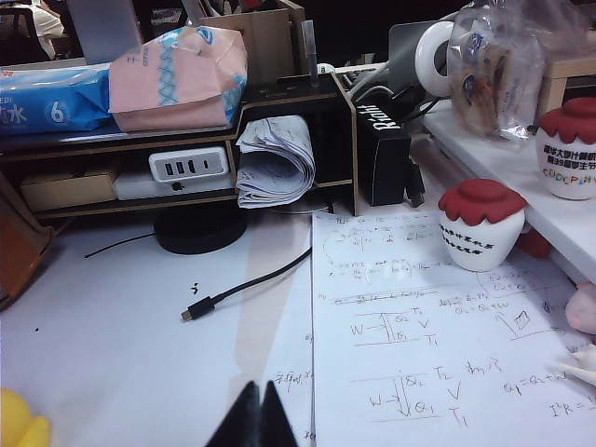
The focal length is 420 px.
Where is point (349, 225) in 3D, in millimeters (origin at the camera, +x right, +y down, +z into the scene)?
(51, 4, 462)

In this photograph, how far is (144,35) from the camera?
562 millimetres

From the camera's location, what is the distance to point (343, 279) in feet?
1.250

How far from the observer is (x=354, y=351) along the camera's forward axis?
0.307m

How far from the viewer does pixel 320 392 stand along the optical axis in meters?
0.279

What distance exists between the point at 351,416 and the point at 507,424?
0.299 ft

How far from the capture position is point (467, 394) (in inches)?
10.60

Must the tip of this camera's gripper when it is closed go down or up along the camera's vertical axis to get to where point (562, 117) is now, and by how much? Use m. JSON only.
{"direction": "up", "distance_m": 0.118}

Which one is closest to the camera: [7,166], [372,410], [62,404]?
[372,410]

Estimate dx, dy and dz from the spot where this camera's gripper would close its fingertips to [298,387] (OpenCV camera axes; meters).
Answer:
(0.006, 0.074, 0.188)

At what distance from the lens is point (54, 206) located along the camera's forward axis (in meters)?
0.462

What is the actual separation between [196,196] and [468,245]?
0.279 metres

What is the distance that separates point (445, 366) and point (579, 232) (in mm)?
143

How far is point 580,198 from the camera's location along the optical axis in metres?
0.349

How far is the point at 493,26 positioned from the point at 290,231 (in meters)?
0.298

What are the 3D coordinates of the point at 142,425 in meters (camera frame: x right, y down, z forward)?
(-0.102, 0.128, 0.269)

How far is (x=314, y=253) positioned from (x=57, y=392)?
0.777 feet

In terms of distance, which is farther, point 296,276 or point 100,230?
point 100,230

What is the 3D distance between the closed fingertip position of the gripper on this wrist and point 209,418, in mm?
200

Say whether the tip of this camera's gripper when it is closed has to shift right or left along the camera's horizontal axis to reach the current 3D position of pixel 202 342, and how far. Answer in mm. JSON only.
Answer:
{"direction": "left", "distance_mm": 69}

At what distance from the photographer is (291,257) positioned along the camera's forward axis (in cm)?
42.0

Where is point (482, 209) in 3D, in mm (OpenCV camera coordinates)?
(143, -10, 339)

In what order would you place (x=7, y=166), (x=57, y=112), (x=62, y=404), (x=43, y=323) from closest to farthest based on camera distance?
(x=62, y=404)
(x=43, y=323)
(x=57, y=112)
(x=7, y=166)

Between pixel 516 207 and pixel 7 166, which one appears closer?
pixel 516 207

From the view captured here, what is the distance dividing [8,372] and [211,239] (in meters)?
0.197

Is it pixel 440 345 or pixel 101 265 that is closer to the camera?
pixel 440 345

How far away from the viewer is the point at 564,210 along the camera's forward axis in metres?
0.343
